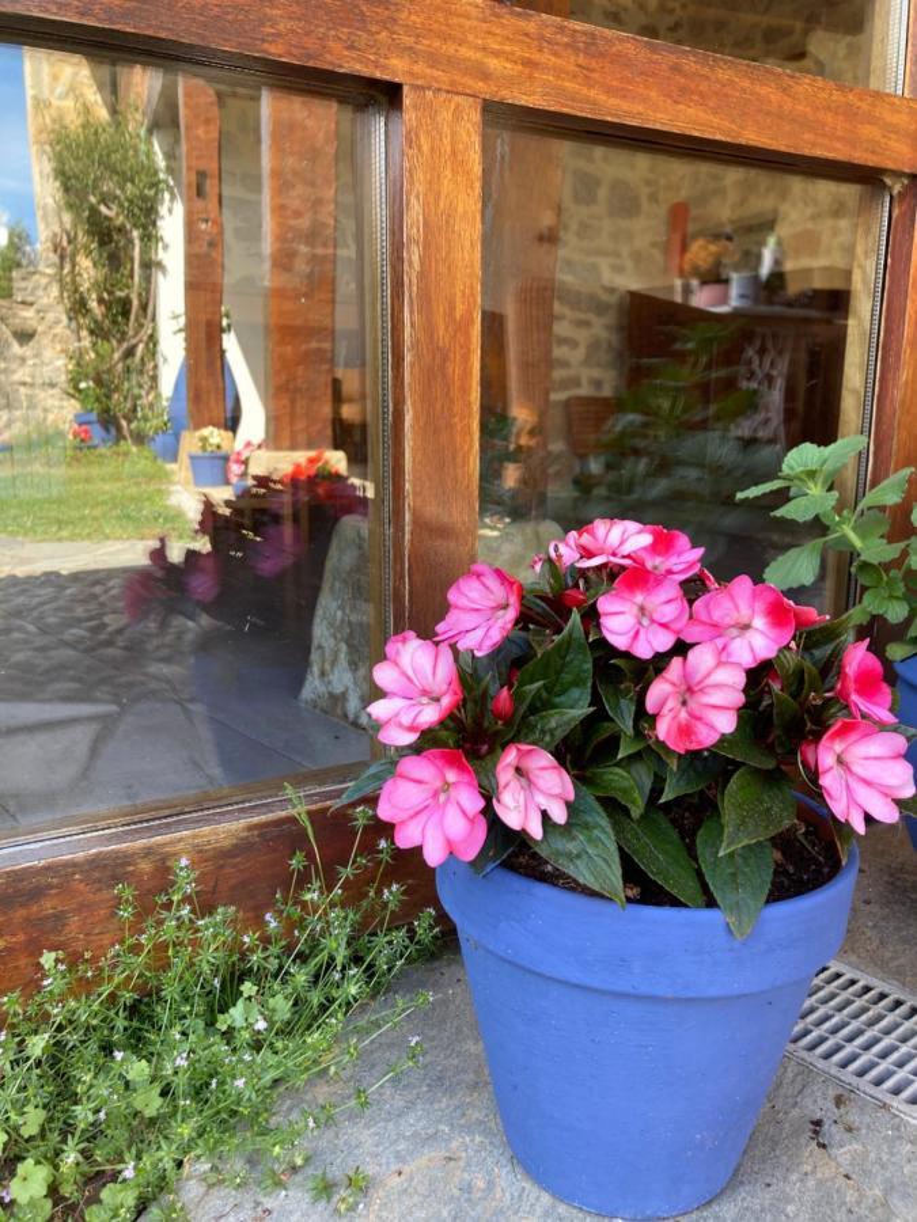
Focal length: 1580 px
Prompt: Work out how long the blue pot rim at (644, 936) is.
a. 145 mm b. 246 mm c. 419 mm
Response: b.

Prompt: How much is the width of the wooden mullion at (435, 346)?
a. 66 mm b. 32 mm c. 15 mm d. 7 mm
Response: a.

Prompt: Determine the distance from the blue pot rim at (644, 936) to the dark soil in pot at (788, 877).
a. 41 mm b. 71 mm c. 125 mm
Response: c.

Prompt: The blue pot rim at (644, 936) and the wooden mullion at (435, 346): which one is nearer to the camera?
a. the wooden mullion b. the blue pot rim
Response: b.

